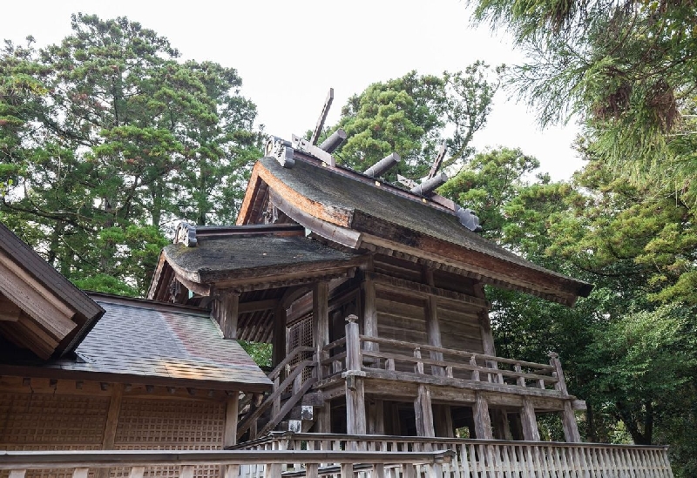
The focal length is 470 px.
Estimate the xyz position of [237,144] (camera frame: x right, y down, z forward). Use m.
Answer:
(-5.48, -4.68, 22.94)

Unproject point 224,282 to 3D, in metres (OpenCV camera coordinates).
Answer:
(-1.88, 0.66, 7.05)

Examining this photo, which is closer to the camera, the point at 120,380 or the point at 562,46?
the point at 120,380

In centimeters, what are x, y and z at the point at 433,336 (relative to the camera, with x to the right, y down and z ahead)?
(181, 208, 990)

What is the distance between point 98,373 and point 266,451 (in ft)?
9.36

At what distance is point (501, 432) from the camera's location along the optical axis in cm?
1116

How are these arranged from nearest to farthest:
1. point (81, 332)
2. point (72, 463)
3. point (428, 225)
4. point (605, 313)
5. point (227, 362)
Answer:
point (72, 463), point (81, 332), point (227, 362), point (428, 225), point (605, 313)

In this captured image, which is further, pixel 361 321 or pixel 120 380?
pixel 361 321

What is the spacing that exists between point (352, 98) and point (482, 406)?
889 inches

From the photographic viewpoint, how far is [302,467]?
5207 mm

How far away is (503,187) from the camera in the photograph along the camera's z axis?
20.4 m

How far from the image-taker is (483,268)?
31.5 ft

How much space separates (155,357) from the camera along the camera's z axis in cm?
580

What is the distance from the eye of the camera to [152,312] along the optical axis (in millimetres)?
7391

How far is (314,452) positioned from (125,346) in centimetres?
370

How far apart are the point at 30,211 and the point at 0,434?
12.3 m

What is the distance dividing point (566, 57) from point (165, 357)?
6631 millimetres

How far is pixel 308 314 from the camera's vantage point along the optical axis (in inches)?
395

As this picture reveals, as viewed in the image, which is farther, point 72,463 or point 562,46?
point 562,46

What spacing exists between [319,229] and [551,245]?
9.97 m

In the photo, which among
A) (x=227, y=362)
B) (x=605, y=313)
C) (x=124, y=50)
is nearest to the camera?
(x=227, y=362)

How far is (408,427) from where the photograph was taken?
12.4 m

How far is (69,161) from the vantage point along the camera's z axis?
1561cm
